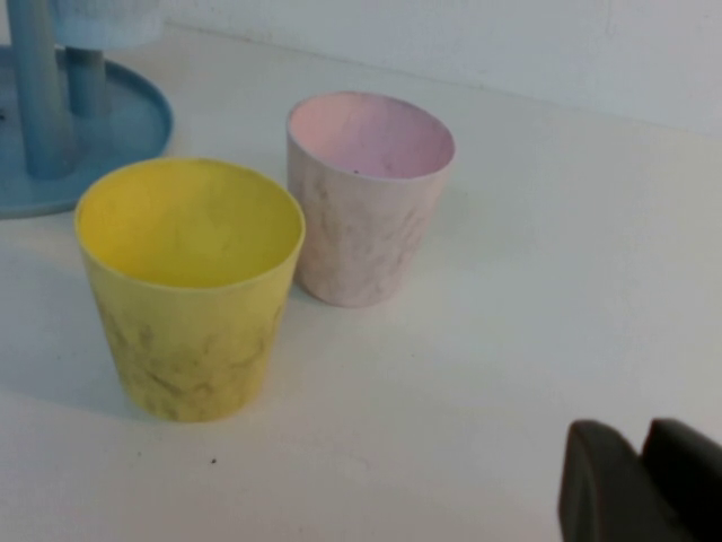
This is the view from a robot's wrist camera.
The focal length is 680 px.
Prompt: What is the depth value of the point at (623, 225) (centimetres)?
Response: 46.0 cm

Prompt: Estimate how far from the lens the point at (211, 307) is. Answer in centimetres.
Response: 22.7 cm

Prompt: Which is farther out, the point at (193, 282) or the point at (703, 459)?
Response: the point at (193, 282)

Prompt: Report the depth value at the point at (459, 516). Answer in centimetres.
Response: 27.4 cm

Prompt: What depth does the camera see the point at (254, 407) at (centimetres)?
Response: 29.4 cm

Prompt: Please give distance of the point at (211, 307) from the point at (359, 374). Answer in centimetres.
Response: 10.9 cm

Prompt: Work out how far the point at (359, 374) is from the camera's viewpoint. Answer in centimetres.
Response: 31.9 cm

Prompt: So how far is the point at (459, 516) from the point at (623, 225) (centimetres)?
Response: 26.6 cm

